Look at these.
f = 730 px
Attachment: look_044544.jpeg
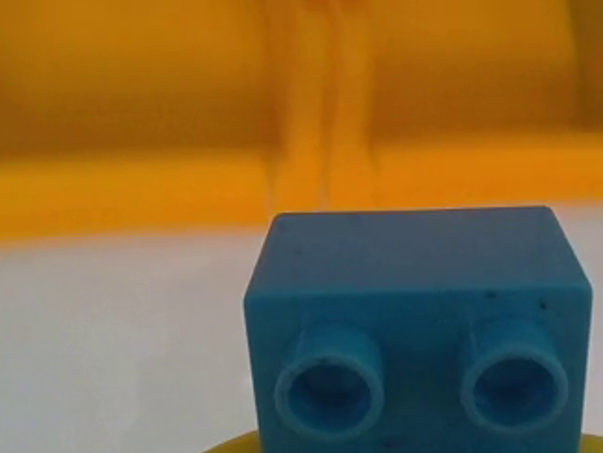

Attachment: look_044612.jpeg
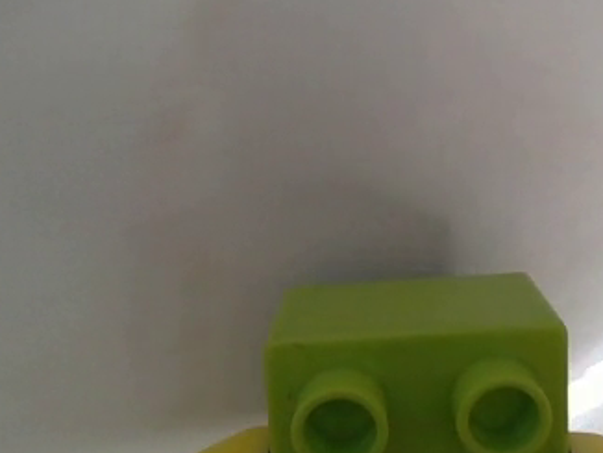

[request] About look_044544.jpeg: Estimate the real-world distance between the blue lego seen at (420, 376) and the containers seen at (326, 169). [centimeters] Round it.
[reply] 15 cm
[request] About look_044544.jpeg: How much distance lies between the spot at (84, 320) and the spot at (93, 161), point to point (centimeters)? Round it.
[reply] 6 cm
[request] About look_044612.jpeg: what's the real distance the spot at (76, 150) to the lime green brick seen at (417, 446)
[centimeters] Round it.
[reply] 6 cm
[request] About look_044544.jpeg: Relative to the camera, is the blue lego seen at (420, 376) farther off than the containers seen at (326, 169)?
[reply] No
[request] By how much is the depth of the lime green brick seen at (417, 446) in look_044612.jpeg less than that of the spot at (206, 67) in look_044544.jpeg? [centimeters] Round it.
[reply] 18 cm
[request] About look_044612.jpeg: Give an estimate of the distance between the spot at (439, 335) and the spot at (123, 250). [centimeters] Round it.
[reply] 5 cm
